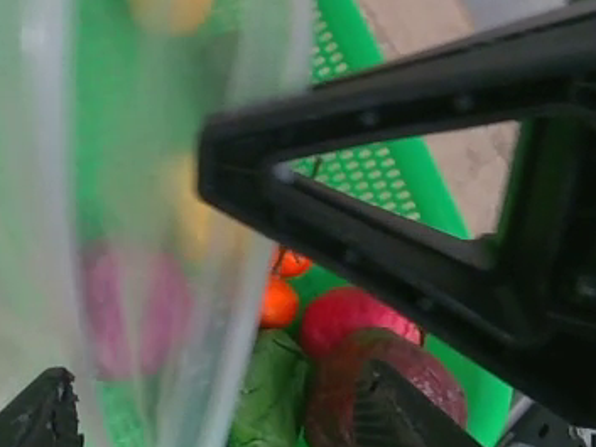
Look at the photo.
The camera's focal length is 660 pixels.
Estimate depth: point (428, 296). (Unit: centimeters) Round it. 12
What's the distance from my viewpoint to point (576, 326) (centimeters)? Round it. 11
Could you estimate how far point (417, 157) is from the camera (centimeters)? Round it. 41
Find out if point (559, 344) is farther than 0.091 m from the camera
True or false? True
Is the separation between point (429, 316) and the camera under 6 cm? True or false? False
